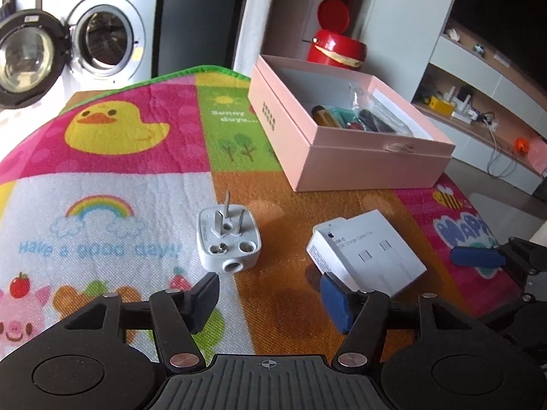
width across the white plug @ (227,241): 41 millimeters
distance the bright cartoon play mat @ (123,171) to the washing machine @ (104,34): 1498 millimeters
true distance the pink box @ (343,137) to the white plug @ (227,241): 129 millimeters
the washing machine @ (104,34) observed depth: 1139 millimeters
